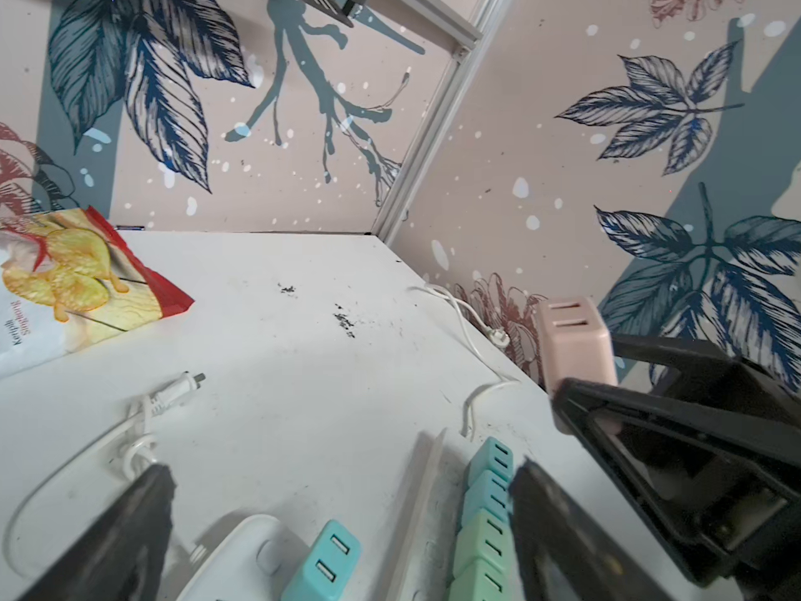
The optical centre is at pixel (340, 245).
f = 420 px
Please provide the x, y, z coordinates, in centimeters, of the white power strip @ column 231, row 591 in a frame centered at the closed fingertips of the gripper and aligned with the camera (x forward, y left, z up).
(15.9, 6.4, -14.6)
Estimate the camera-relative 3D coordinates of the plug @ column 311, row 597. Units: centimeters. Axes: x forward, y left, z up.
(23.3, 1.6, -18.5)
